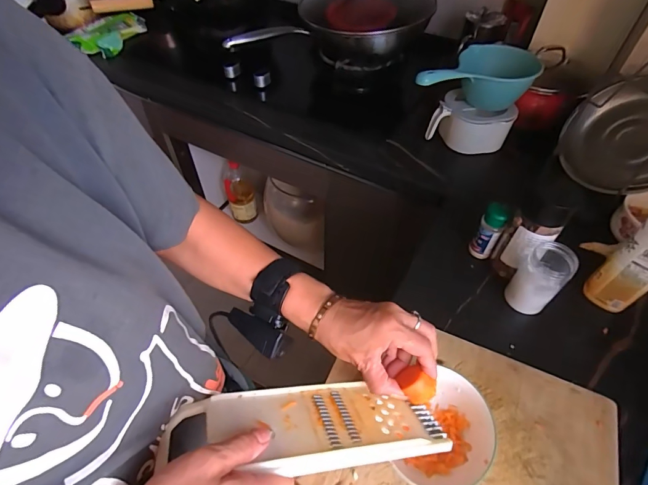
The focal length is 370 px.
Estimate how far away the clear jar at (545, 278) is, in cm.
54.5
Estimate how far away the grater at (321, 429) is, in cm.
32.9
